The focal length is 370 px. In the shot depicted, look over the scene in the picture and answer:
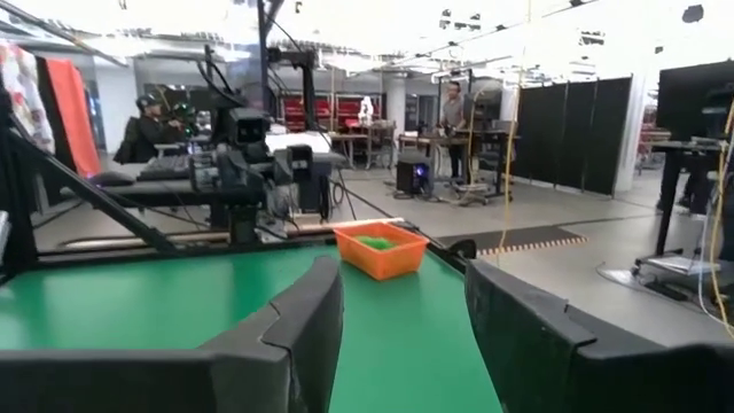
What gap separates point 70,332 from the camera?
43.9cm

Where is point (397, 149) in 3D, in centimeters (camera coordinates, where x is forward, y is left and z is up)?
(575.6, -39.2, 90.4)

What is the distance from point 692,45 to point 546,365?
5994 mm

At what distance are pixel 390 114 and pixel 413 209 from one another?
189.8 centimetres

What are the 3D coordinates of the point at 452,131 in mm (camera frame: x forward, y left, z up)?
(4897, -1058, 1012)

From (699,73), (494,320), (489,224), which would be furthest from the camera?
(489,224)

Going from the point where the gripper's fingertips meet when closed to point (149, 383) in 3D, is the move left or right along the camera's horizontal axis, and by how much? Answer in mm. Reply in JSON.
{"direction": "left", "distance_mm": 31}

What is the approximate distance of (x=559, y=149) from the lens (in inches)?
224.54

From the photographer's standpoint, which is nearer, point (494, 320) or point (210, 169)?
point (494, 320)

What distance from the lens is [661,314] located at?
226.3 cm

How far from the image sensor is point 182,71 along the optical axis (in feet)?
15.795

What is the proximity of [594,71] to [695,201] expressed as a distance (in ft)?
10.301

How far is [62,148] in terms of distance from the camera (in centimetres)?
345.8

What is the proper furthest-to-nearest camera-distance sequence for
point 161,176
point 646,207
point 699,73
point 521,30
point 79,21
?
point 521,30, point 646,207, point 79,21, point 699,73, point 161,176

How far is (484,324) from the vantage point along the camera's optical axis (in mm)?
91

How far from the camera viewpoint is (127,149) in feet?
11.043

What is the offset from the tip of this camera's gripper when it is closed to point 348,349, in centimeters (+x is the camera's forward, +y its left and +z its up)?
(31.6, 3.8, -14.3)

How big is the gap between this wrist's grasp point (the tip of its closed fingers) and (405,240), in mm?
593

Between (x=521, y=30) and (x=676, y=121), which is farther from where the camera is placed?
(x=521, y=30)

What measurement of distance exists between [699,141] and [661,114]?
14.15 inches

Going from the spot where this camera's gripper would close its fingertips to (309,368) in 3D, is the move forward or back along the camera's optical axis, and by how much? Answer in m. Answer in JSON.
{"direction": "back", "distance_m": 0.040}

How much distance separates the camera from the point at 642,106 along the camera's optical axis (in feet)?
16.303

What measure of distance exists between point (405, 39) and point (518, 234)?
3.386 metres

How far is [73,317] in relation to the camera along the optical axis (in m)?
0.471

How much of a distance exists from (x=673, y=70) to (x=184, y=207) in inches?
123.17

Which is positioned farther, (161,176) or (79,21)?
(79,21)

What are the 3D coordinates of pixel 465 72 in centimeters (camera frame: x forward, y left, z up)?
(571.2, -143.2, 208.4)
